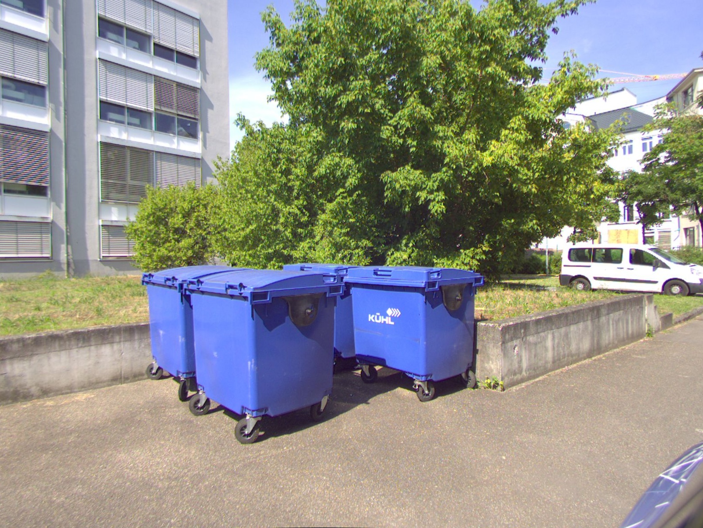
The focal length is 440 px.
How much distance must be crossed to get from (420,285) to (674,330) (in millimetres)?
7595

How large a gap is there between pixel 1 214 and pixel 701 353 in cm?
1831

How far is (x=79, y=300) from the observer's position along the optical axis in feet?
25.7

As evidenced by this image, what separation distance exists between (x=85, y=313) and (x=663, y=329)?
10.6 meters

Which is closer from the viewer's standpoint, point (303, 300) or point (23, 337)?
point (303, 300)

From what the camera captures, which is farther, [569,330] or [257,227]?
[257,227]

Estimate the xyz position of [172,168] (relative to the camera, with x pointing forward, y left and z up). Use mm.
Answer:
(18320, 7713, 3946)

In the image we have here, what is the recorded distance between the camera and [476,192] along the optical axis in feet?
31.3

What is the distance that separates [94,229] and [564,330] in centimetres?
1618

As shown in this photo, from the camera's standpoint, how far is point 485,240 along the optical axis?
9.99 m

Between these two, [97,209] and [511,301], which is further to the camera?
[97,209]

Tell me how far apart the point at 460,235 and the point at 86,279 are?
11.0m

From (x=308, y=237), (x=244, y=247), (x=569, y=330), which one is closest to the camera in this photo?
(x=569, y=330)

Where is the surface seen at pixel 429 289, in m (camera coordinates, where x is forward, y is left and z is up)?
(4.37, -0.76, -0.24)

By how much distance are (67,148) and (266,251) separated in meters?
10.5

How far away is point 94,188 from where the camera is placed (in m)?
15.9

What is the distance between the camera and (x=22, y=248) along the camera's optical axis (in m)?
14.1

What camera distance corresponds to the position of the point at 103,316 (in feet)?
19.5

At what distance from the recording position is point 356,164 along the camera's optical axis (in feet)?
27.1

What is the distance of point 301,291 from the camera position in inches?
142

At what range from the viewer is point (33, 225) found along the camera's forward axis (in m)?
14.4

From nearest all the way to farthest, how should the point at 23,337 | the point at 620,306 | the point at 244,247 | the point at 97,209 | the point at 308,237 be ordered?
the point at 23,337, the point at 620,306, the point at 308,237, the point at 244,247, the point at 97,209

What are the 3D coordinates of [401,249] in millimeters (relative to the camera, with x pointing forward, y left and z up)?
(9404, -1054, 305)
